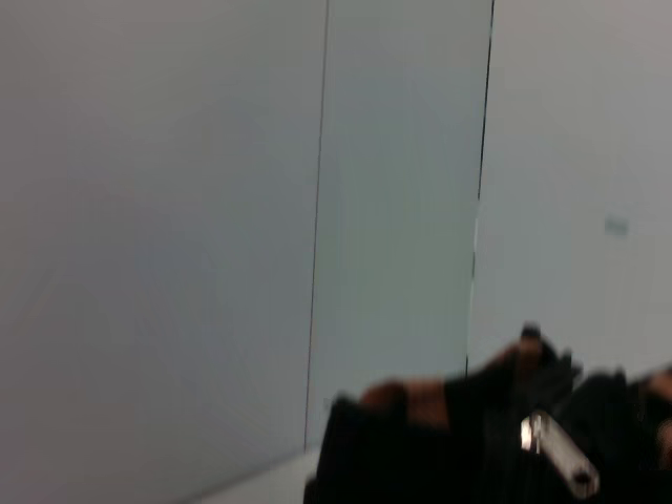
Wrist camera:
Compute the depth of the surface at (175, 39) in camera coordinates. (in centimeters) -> approx. 51.7 centimeters
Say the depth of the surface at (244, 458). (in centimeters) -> approx. 60.3 centimeters
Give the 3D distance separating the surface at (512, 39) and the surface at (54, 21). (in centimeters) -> approx. 71.5 centimeters
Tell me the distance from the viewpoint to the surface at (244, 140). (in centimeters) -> approx. 58.4 centimeters
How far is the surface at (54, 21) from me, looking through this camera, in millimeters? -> approx. 435 millimeters
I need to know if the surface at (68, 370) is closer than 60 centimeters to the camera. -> yes
